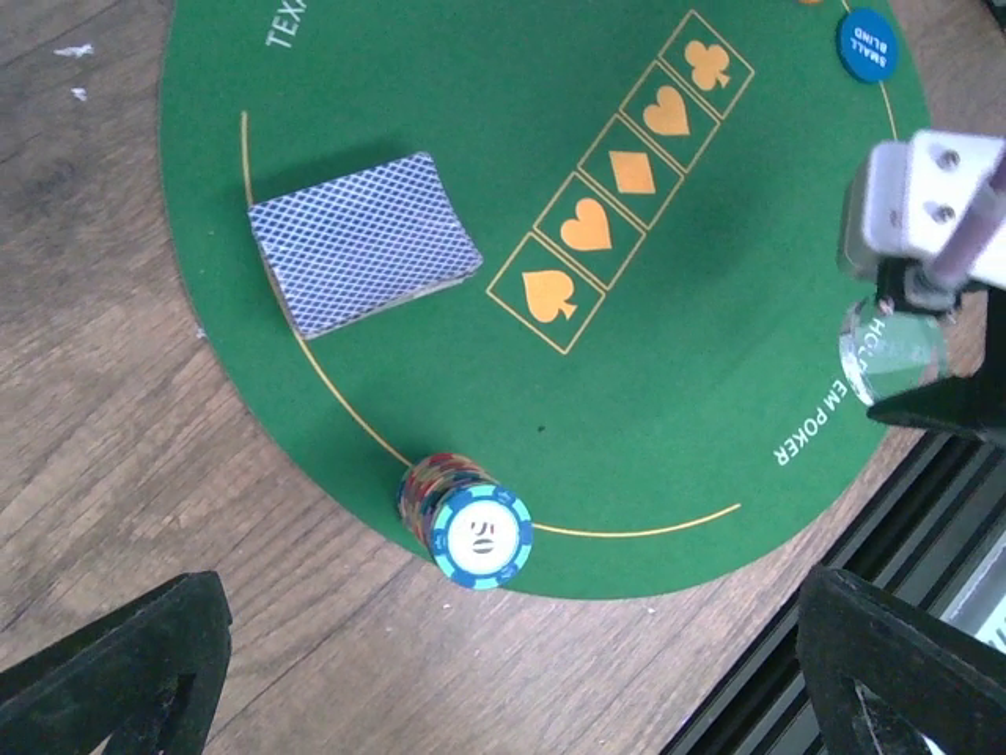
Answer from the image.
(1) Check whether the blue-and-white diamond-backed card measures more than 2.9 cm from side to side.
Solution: Yes
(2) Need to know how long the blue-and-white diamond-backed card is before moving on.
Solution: 8.8 cm
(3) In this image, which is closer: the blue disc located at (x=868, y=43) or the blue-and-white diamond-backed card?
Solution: The blue-and-white diamond-backed card
